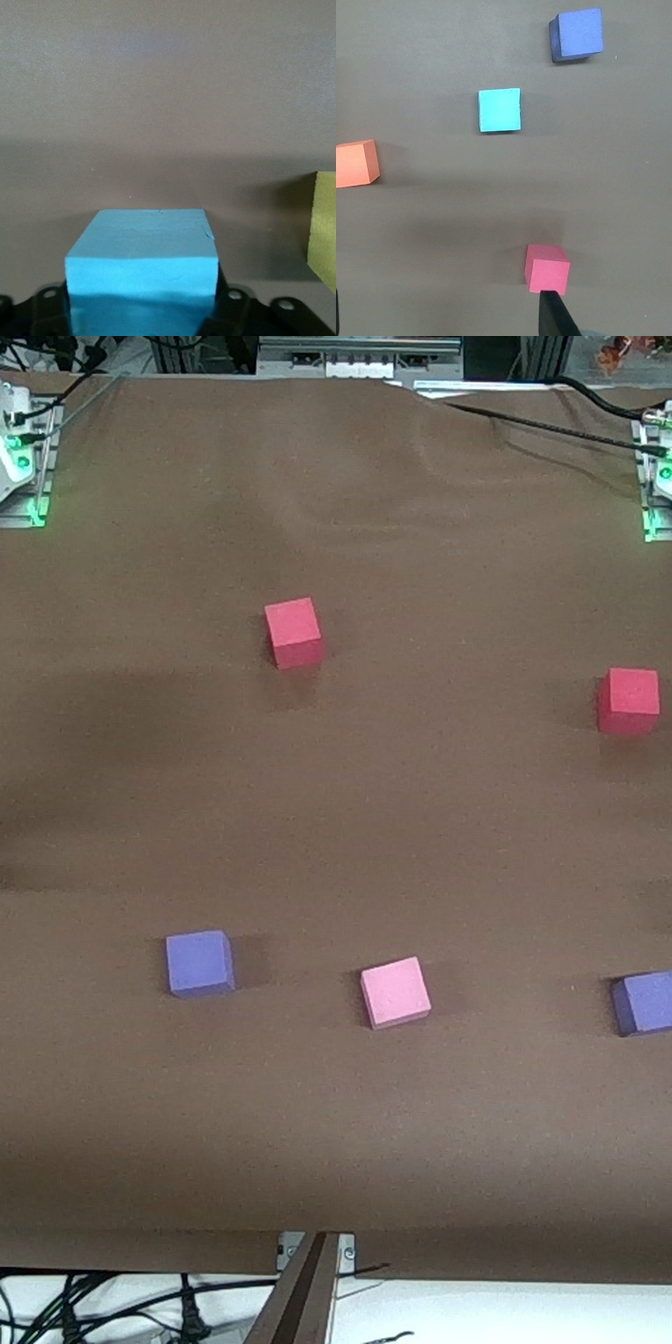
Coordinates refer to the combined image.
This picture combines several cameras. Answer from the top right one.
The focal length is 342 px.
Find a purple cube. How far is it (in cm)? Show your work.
Location: (578, 34)
Edge pixels: (549, 40), (602, 31)
Size in the image = √((602 - 549)² + (40 - 31)²) = 54 px
Actual size ≈ 7.8 cm
Depth = focal length × actual size / size in the image = 342 × 7.8 / 54 = 49.4 cm
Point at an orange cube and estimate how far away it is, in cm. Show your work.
Location: (351, 163)
Edge pixels: (349, 142), (356, 186)
Size in the image = √((356 - 349)² + (186 - 142)²) = 45 px
Actual size ≈ 6.7 cm
Depth = focal length × actual size / size in the image = 342 × 6.7 / 45 = 50.9 cm
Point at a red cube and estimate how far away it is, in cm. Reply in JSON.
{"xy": [548, 269], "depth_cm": 54.1}
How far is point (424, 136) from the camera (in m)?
0.566
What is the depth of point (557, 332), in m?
0.121
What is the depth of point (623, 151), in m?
0.560
